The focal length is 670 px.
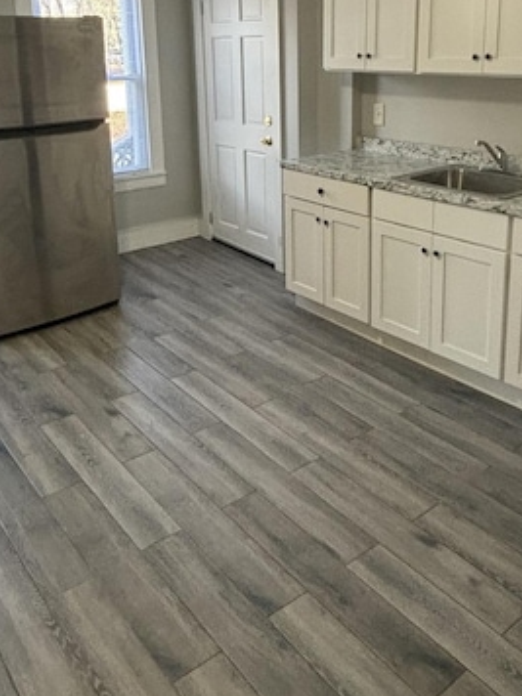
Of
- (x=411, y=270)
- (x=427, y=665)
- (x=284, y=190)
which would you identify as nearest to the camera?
(x=427, y=665)

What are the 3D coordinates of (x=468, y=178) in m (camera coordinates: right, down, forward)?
(1.09, -0.92, 3.33)

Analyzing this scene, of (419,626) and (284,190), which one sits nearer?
(419,626)

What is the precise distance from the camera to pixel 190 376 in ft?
10.7

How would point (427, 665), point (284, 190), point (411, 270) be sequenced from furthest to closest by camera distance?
point (284, 190)
point (411, 270)
point (427, 665)

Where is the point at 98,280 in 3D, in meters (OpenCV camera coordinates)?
(-0.94, -0.45, 3.93)

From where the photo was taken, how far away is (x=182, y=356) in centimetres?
343

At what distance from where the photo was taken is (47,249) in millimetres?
3673

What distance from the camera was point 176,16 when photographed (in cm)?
444

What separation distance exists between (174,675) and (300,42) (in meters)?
3.24

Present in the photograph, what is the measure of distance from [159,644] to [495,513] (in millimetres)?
1137

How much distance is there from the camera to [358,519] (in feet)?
7.80

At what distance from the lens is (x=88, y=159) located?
3640mm

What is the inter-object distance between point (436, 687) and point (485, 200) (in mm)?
1704

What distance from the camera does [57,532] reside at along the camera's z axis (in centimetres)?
238

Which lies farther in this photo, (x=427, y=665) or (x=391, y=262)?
(x=391, y=262)

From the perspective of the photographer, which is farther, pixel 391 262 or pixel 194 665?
pixel 391 262

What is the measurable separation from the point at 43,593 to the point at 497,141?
2.74m

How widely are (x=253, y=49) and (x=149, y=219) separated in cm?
155

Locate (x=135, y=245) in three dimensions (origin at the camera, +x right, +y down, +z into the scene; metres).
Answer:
(-0.93, -0.83, 4.96)

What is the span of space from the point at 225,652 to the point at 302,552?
0.40 m

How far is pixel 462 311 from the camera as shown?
2933 mm

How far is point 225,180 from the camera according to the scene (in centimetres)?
477
